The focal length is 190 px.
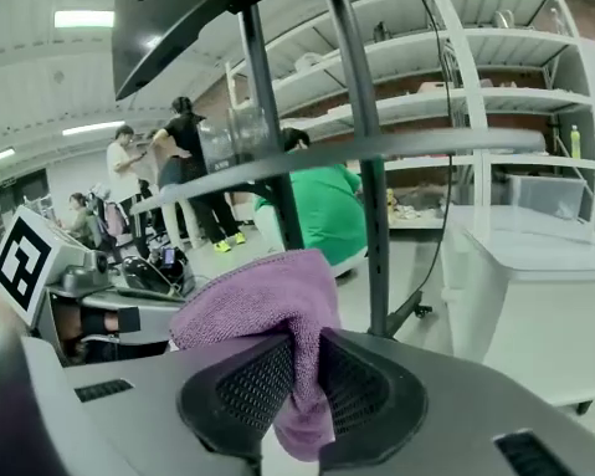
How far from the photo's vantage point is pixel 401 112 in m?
1.166

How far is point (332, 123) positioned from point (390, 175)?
785 millimetres

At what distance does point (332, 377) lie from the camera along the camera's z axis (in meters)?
0.087

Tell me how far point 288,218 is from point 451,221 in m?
0.880

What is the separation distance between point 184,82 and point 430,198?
13.489 feet

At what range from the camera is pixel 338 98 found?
1.664m

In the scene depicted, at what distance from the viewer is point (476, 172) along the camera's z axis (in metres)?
0.830

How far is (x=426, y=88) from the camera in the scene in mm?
953

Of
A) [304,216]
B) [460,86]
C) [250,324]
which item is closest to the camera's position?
[250,324]

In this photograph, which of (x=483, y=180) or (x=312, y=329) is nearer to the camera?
(x=312, y=329)

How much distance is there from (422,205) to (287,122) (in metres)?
1.376

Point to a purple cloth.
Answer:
(260, 301)

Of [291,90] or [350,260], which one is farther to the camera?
[291,90]

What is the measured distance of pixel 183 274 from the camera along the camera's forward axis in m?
1.259

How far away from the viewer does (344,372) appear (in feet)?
0.251

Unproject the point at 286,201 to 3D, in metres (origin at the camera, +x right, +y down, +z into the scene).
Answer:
(-0.026, -0.081, 0.418)

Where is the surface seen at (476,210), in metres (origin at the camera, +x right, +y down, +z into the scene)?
(0.963, -0.148, 0.764)

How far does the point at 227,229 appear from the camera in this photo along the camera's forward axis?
2.104 metres
